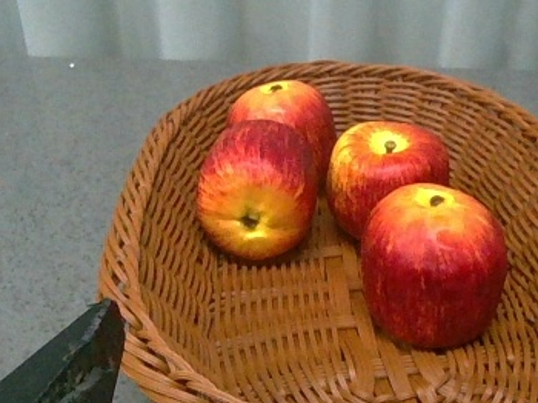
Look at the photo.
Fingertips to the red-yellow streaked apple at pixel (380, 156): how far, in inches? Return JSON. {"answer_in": 9.2}
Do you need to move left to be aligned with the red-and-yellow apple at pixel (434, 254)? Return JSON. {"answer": false}
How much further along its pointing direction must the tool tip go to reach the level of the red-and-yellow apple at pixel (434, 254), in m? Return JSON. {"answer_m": 0.130}
